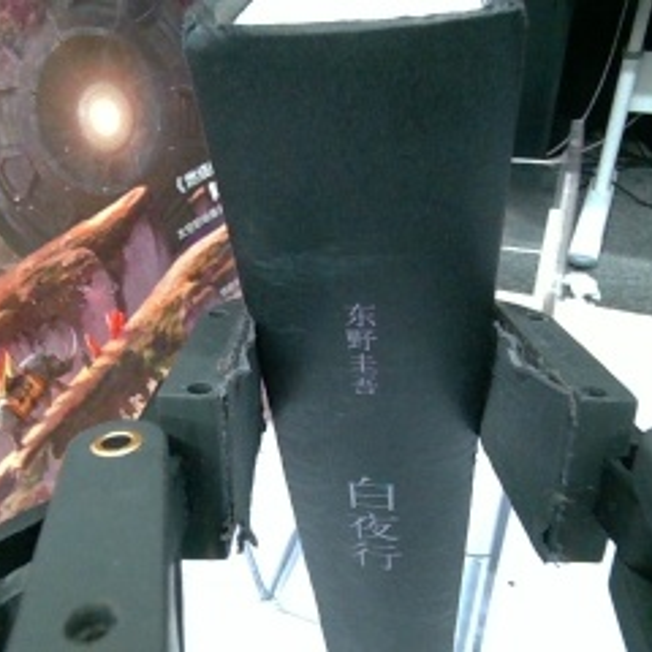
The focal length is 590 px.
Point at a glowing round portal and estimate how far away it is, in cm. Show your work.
Location: (104, 110)
Endpoints: (105, 82), (105, 150)
Apparent span = 150 - 82 = 68 px
Actual span ≈ 2.2 cm
Distance = focal length × actual span / apparent span = 590 × 2.2 / 68 = 19.1 cm
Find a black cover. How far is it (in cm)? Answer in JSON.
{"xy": [357, 110], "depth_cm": 6.8}
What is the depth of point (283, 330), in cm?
8.9
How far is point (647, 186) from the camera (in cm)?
173.3
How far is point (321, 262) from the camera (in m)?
0.080
